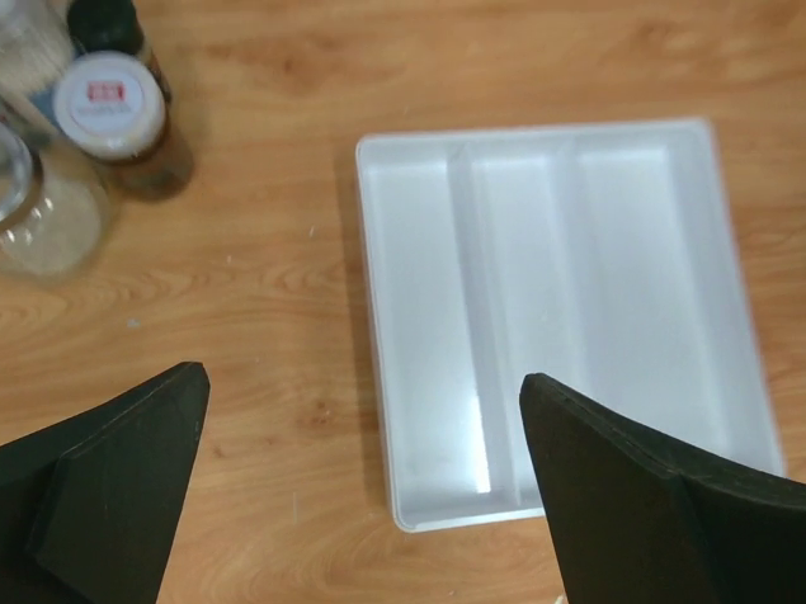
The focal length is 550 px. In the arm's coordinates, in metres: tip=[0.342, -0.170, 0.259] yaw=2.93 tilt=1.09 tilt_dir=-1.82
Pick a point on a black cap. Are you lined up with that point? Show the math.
Black cap: at (117, 32)
Going straight down, the gripper lands at: (342, 409)
Gap right in the image ≈ -0.140 m
Gap up in the image ≈ 0.212 m
Image right, in the arm's axes = (cos(yaw), sin(yaw)) = (cos(2.93), sin(2.93)) = (-0.978, 0.210)
Image up, in the arm's axes = (-sin(yaw), cos(yaw)) = (-0.210, -0.978)
Move = gap right × image right + gap up × image up = -0.140 × (-0.978, 0.210) + 0.212 × (-0.210, -0.978) = (0.092, -0.237) m
Goal = tip + move = (0.342, -0.170) + (0.092, -0.237) = (0.434, -0.407) m
Distance to move = √(0.092² + (-0.237)²) = 0.254 m
Lined up (within 0.02 m)? 0.254 ≥ 0.02, so no
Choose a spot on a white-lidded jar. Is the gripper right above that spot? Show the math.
White-lidded jar: at (113, 111)
Going straight down, the gripper lands at: (342, 409)
Gap right in the image ≈ -0.141 m
Gap up in the image ≈ 0.167 m
Image right, in the arm's axes = (cos(yaw), sin(yaw)) = (cos(2.93), sin(2.93)) = (-0.978, 0.210)
Image up, in the arm's axes = (-sin(yaw), cos(yaw)) = (-0.210, -0.978)
Move = gap right × image right + gap up × image up = -0.141 × (-0.978, 0.210) + 0.167 × (-0.210, -0.978) = (0.103, -0.193) m
Goal = tip + move = (0.342, -0.170) + (0.103, -0.193) = (0.445, -0.363) m
Distance to move = √(0.103² + (-0.193)²) = 0.219 m
Lined up (within 0.02 m)? 0.219 ≥ 0.02, so no
